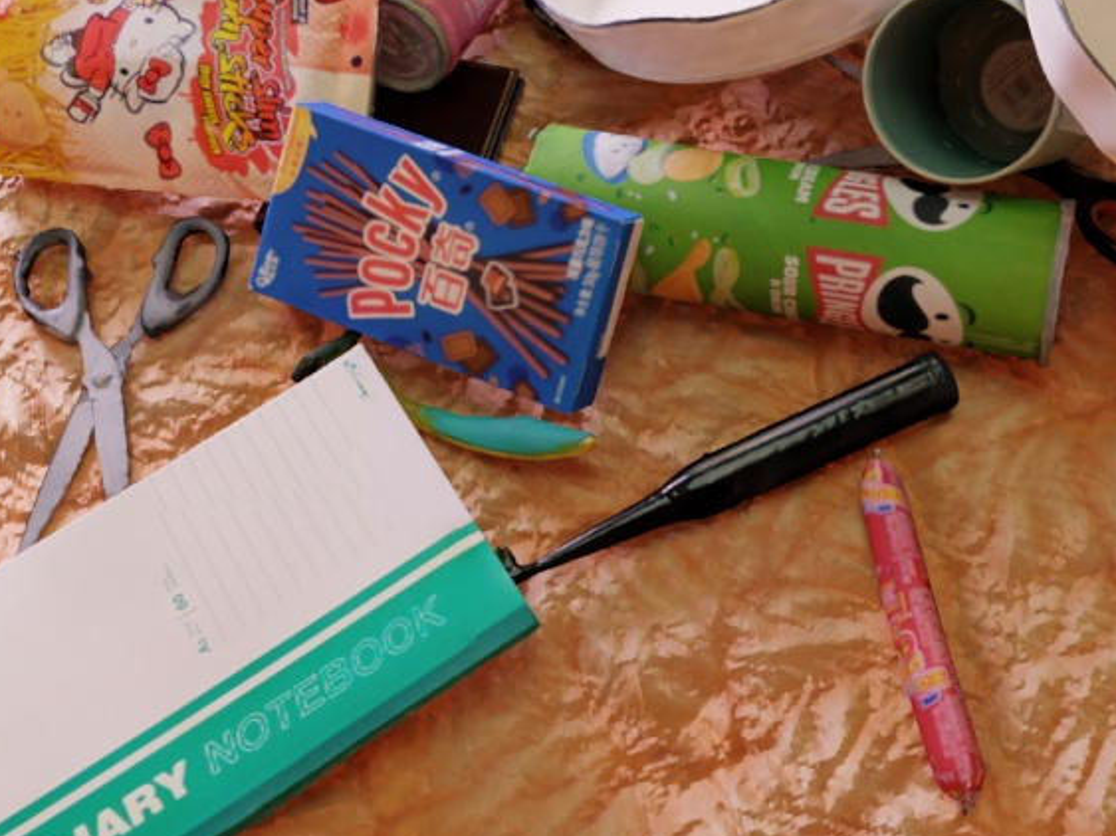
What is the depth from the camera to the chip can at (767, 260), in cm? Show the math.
Edge pixels: (525, 172), (1066, 260)
Real size across the view ≈ 23.4 cm
Size in the image = √((1066 - 525)² + (260 - 172)²) = 548 px
Focal length ≈ 1820 px
Depth = focal length × real size / size in the image = 1820 × 23.4 / 548 = 77.7 cm
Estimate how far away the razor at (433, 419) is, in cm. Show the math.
Edge pixels: (312, 350), (575, 456)
Real size across the view ≈ 11.7 cm
Size in the image = √((575 - 312)² + (456 - 350)²) = 284 px
Depth = focal length × real size / size in the image = 1820 × 11.7 / 284 = 75.0 cm
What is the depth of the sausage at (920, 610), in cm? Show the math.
Edge pixels: (870, 458), (969, 806)
Real size across the view ≈ 13.7 cm
Size in the image = √((969 - 870)² + (806 - 458)²) = 362 px
Depth = focal length × real size / size in the image = 1820 × 13.7 / 362 = 68.9 cm
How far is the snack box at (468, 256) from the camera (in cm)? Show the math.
Edge pixels: (269, 194), (617, 323)
Real size across the view ≈ 15.4 cm
Size in the image = √((617 - 269)² + (323 - 194)²) = 371 px
Depth = focal length × real size / size in the image = 1820 × 15.4 / 371 = 75.5 cm
